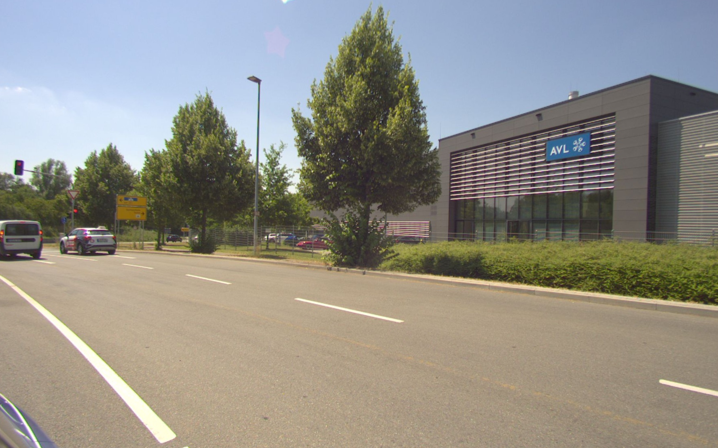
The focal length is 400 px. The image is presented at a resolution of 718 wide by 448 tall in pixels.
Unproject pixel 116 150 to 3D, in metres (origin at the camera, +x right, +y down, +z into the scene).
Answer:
(-28.73, -8.42, 46.85)

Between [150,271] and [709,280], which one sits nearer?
[709,280]

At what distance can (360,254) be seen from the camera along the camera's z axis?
44.2ft

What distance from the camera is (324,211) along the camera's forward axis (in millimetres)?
15665

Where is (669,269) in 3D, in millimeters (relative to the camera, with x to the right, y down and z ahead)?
(7700, 1100, 10279)

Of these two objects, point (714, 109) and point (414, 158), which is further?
point (714, 109)

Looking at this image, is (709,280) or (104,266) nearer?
(709,280)

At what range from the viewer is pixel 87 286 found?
10.4m

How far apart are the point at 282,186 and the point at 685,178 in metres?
29.6

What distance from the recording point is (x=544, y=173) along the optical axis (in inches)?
1235

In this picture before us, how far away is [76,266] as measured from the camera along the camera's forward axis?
15.7 metres

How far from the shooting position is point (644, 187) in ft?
80.1

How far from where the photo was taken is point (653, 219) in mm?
24344

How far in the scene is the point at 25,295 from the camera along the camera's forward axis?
29.1ft

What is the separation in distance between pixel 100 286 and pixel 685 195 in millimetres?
28377

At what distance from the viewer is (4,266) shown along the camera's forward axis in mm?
16778

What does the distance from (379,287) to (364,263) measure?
4089mm

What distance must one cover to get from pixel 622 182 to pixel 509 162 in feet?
34.9

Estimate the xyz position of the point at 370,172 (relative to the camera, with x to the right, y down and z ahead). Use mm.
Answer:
(387, -1713, 13875)

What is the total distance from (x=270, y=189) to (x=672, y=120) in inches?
1173

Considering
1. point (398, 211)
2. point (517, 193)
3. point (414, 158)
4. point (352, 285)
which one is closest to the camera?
point (352, 285)

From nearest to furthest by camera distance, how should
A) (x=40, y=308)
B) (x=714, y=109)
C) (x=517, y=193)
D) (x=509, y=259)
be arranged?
(x=40, y=308) < (x=509, y=259) < (x=714, y=109) < (x=517, y=193)

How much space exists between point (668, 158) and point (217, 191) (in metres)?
26.6
